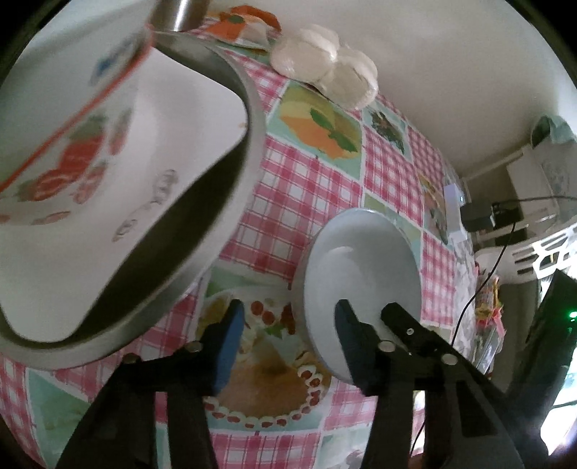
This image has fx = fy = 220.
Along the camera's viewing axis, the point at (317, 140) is 8.4 in out.
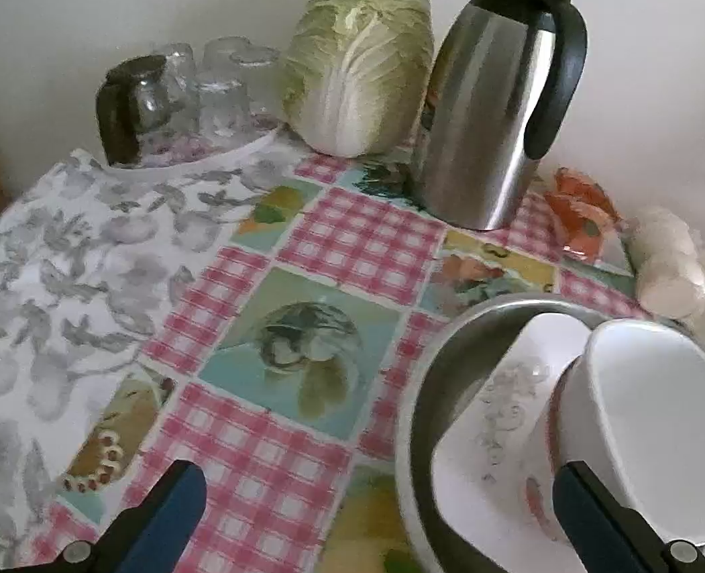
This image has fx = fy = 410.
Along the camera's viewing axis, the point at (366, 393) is 10.7 in out.
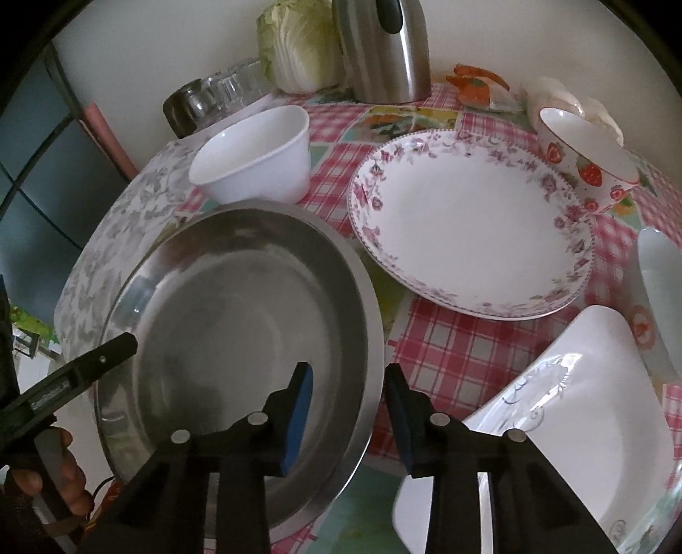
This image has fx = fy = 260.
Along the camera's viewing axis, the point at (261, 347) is 6.2 in out.
